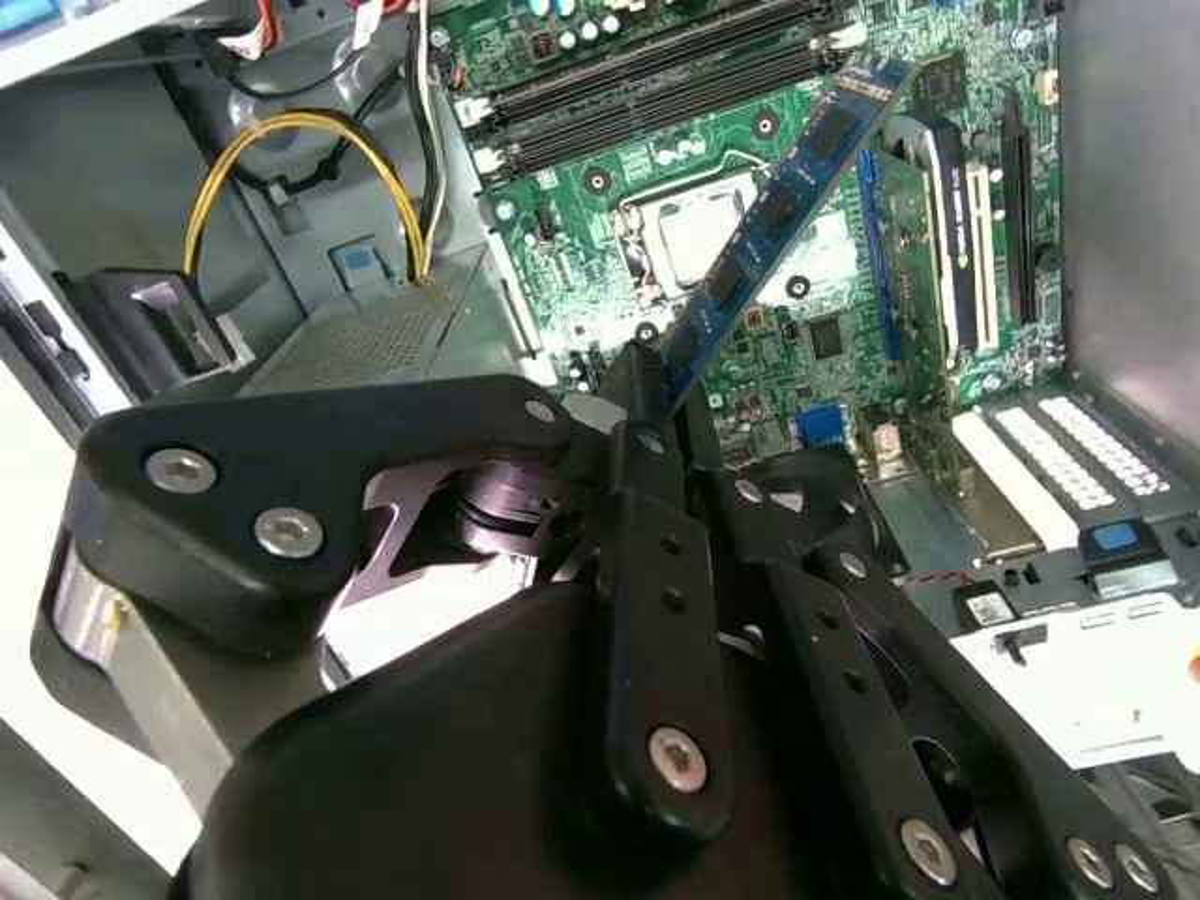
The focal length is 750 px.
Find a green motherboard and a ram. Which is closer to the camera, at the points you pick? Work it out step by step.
Green motherboard: at (867, 282), depth: about 34.8 cm
Ram: at (779, 195), depth: about 15.0 cm
Depths: 15.0 < 34.8
Answer: ram
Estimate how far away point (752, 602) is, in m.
0.103
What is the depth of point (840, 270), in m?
0.345
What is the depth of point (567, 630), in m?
0.084
